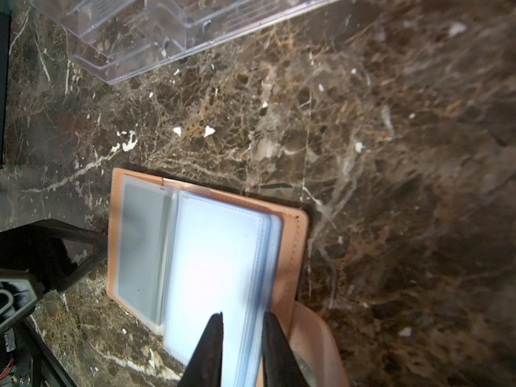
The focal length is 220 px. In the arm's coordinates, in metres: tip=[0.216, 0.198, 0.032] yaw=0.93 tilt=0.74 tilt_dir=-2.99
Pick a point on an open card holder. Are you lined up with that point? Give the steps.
Open card holder: pixel (294, 241)
Going straight down, the gripper lands at: (256, 310)
Error right in the image: about 0.018 m
Error up in the image: about 0.033 m
Image right, in the arm's axes = (cos(yaw), sin(yaw)) = (cos(0.93), sin(0.93)) = (0.598, 0.802)
Image up, in the arm's axes = (-sin(yaw), cos(yaw)) = (-0.802, 0.598)
Move = error right * image right + error up * image up = 0.018 * (0.598, 0.802) + 0.033 * (-0.802, 0.598) = (-0.016, 0.034) m
New position = tip + move = (0.216, 0.198) + (-0.016, 0.034) = (0.200, 0.232) m
Length of the move = sqrt((-0.016)^2 + 0.034^2) = 0.038 m
Lined up (within 0.02 m)? 0.038 >= 0.02, so no
